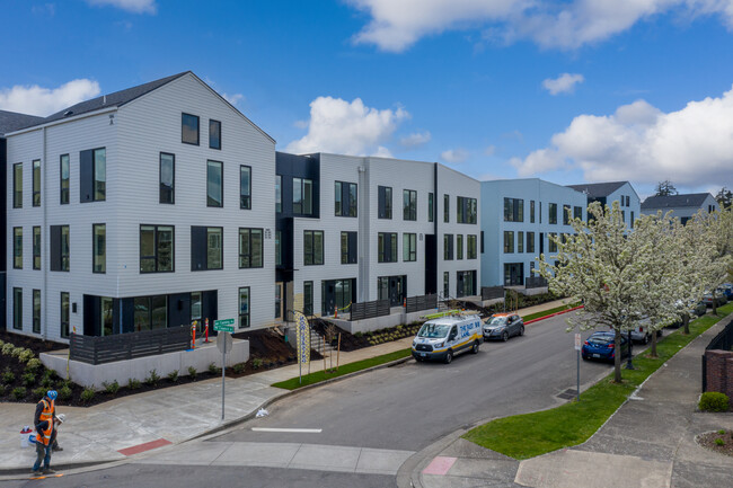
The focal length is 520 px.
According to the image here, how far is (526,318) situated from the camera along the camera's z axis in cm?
4003

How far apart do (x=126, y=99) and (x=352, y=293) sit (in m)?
18.3

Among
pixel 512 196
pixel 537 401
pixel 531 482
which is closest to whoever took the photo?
pixel 531 482

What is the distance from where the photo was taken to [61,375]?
19625mm

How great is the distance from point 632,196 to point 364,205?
53245mm

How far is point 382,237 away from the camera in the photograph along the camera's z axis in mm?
36625

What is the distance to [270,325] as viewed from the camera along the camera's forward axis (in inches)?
1123

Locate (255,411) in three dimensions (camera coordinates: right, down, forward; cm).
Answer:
(-370, 560, 1730)

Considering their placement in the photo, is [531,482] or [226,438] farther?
[226,438]

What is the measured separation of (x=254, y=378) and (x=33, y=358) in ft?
28.3

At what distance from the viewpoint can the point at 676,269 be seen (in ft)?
75.7

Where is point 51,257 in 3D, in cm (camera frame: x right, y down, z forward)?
(-1529, 66, 2519)

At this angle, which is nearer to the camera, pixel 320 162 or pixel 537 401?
pixel 537 401

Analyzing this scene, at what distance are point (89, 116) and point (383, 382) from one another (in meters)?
17.4

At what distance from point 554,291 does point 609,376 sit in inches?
180

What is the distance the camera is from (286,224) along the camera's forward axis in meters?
31.2

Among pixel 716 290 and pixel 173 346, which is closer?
pixel 173 346

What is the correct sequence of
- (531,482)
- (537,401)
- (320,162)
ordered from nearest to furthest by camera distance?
1. (531,482)
2. (537,401)
3. (320,162)

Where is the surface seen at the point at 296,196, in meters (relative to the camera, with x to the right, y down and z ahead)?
(-4.32, -2.90, 31.81)

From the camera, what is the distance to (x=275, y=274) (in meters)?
30.3

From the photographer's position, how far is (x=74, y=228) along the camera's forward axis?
941 inches

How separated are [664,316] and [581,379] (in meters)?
4.27

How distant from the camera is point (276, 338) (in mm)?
27203
